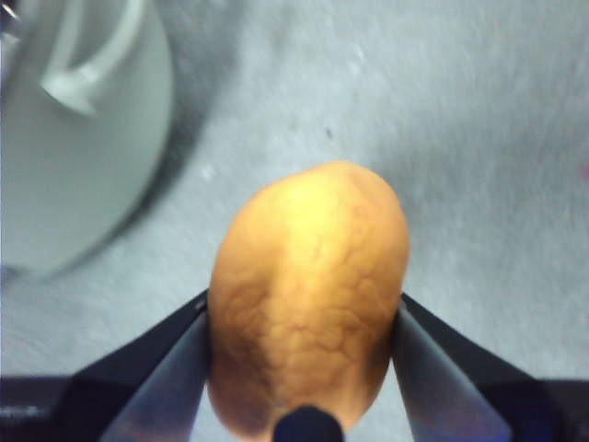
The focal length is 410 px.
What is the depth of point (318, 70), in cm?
28.8
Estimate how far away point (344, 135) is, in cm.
27.9
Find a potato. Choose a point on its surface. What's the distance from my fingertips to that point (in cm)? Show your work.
Where the fingertips would meet: pixel (301, 299), depth ≈ 13.4 cm
Potato: pixel (308, 295), depth ≈ 9.3 cm
Forward = object depth − fingertip depth = 9.3 − 13.4 = -4.1 cm
Right of the fingertips ≈ 0.2 cm
Down from the fingertips ≈ -0.9 cm
Distance = √(forward² + right² + down²) = √((-4.1)² + 0.2² + (-0.9)²) = 4.2 cm
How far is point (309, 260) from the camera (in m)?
0.095
